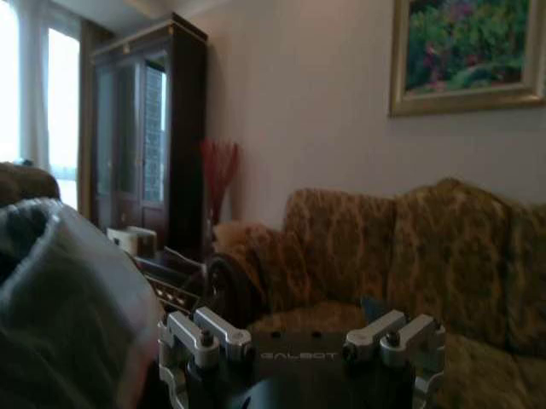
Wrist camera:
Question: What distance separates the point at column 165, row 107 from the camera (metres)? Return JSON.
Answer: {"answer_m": 2.56}

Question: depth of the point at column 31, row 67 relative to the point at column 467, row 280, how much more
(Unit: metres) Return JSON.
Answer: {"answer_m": 1.70}

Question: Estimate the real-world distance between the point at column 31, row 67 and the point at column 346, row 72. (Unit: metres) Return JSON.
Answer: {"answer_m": 3.47}

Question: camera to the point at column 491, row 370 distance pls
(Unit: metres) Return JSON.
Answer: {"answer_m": 1.08}

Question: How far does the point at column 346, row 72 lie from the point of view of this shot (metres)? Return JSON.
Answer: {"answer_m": 2.10}

